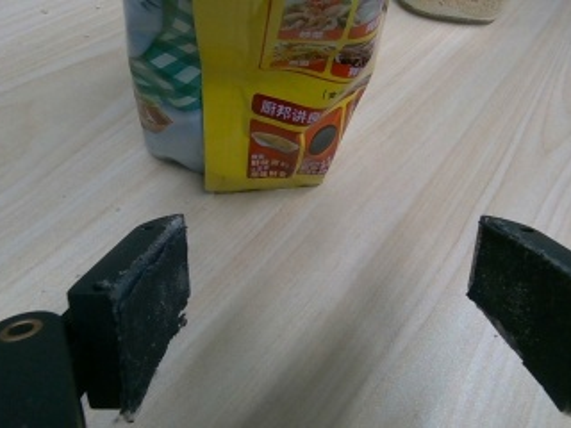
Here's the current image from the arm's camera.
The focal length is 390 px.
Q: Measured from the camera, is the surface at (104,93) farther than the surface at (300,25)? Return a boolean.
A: True
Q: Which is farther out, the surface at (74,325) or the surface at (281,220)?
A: surface at (281,220)
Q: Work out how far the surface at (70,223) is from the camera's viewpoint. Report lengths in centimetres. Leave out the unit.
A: 14
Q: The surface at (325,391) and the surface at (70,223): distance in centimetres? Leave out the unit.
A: 10
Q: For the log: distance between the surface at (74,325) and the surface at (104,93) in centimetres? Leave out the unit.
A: 13
